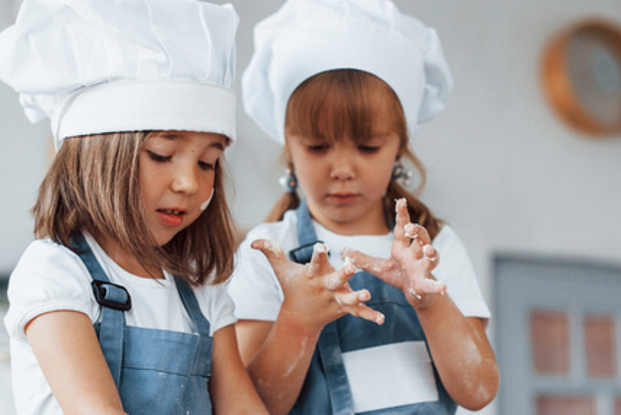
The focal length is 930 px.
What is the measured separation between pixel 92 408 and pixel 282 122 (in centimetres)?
61

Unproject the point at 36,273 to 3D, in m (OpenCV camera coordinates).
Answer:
(-0.27, 0.06, 0.91)

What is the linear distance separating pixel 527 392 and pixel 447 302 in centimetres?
247

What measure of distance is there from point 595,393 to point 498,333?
1.68ft

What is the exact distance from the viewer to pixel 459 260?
50.2 inches

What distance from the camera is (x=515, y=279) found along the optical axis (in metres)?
3.57

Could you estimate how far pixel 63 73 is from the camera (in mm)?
979

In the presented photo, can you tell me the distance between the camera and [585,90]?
385cm

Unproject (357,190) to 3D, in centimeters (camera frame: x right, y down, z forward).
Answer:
(6, -2, 123)

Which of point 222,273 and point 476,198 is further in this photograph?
point 476,198

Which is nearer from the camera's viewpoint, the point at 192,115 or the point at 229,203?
the point at 192,115

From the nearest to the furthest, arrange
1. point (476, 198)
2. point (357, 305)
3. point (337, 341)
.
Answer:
point (357, 305) < point (337, 341) < point (476, 198)

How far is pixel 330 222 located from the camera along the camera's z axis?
1301 mm

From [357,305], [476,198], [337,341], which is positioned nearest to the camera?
[357,305]

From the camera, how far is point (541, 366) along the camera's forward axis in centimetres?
352

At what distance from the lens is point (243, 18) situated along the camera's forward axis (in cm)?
326

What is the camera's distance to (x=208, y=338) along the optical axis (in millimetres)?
1031

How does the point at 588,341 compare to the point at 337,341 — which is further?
the point at 588,341

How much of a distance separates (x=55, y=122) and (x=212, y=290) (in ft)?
0.86

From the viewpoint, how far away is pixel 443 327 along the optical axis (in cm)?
110

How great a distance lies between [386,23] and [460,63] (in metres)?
2.36

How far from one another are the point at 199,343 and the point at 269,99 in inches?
19.0

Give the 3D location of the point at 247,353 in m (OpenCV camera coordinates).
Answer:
(-0.08, 0.19, 1.20)
